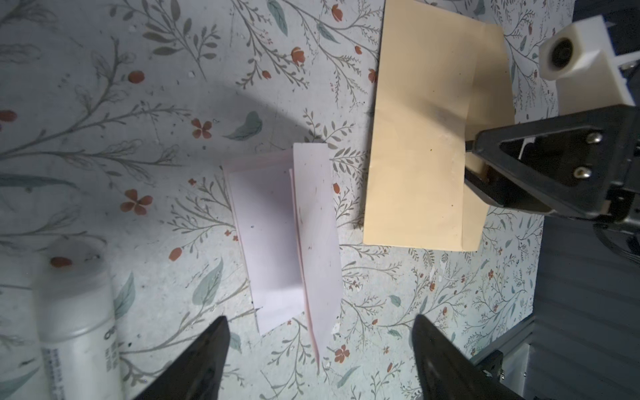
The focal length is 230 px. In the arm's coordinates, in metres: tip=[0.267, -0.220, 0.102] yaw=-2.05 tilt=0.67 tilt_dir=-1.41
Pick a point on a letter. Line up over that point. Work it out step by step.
Letter: pixel (277, 235)
Going straight down, the gripper lands at: (254, 263)
Gap right in the picture ≈ 0.019 m
Gap up in the picture ≈ 0.018 m
Picture right, in the arm's axes = (cos(yaw), sin(yaw)) = (cos(-2.05), sin(-2.05)) = (-0.461, -0.887)
Picture up, in the arm's axes = (-sin(yaw), cos(yaw)) = (0.887, -0.461)
Move = gap right * picture right + gap up * picture up = 0.019 * (-0.461, -0.887) + 0.018 * (0.887, -0.461) = (0.007, -0.025) m
Target = tip + move = (0.267, -0.220) + (0.007, -0.025) = (0.274, -0.245) m
Distance to move = sqrt(0.007^2 + (-0.025)^2) = 0.026 m
Lined up already (within 0.02 m)? 0.026 >= 0.02, so no
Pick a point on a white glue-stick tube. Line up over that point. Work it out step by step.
White glue-stick tube: pixel (76, 311)
Going straight down, the gripper lands at: (254, 263)
Gap right in the picture ≈ -0.089 m
Gap up in the picture ≈ 0.001 m
Picture right, in the arm's axes = (cos(yaw), sin(yaw)) = (cos(-2.05), sin(-2.05)) = (-0.461, -0.887)
Picture up, in the arm's axes = (-sin(yaw), cos(yaw)) = (0.887, -0.461)
Move = gap right * picture right + gap up * picture up = -0.089 * (-0.461, -0.887) + 0.001 * (0.887, -0.461) = (0.042, 0.078) m
Target = tip + move = (0.267, -0.220) + (0.042, 0.078) = (0.309, -0.142) m
Distance to move = sqrt(0.042^2 + 0.078^2) = 0.089 m
Lined up already (within 0.02 m)? 0.089 >= 0.02, so no
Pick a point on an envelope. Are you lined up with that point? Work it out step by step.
Envelope: pixel (422, 138)
Going straight down, the gripper lands at: (254, 263)
Gap right in the picture ≈ 0.155 m
Gap up in the picture ≈ 0.095 m
Picture right, in the arm's axes = (cos(yaw), sin(yaw)) = (cos(-2.05), sin(-2.05)) = (-0.461, -0.887)
Picture up, in the arm's axes = (-sin(yaw), cos(yaw)) = (0.887, -0.461)
Move = gap right * picture right + gap up * picture up = 0.155 * (-0.461, -0.887) + 0.095 * (0.887, -0.461) = (0.013, -0.181) m
Target = tip + move = (0.267, -0.220) + (0.013, -0.181) = (0.280, -0.401) m
Distance to move = sqrt(0.013^2 + (-0.181)^2) = 0.181 m
Lined up (within 0.02 m)? 0.181 >= 0.02, so no
